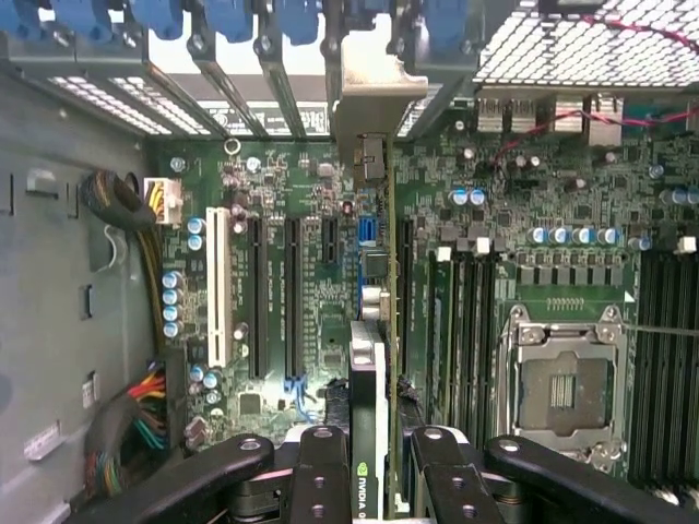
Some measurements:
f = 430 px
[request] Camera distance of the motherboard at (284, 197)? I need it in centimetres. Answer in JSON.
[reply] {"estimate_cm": 24.1}
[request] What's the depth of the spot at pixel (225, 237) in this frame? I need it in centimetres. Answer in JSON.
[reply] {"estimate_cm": 23.2}
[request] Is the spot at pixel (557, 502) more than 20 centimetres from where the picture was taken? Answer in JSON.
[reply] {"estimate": false}
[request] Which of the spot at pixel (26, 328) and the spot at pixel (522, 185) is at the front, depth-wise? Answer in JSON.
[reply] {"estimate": "spot at pixel (26, 328)"}
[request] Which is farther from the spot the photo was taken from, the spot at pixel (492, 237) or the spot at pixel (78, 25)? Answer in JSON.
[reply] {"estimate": "spot at pixel (492, 237)"}
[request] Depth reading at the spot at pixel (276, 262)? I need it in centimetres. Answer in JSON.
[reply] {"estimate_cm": 24.3}
